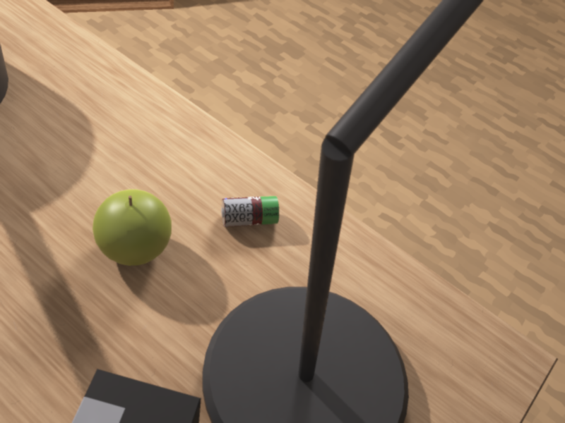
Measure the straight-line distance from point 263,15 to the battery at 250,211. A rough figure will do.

148 cm

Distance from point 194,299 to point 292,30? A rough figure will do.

150 cm

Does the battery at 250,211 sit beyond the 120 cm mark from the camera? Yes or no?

no

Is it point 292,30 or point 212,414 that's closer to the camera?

point 212,414

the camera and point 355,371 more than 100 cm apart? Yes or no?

no

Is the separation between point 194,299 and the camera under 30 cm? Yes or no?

no

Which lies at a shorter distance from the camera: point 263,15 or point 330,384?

point 330,384

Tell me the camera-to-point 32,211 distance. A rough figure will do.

54 cm

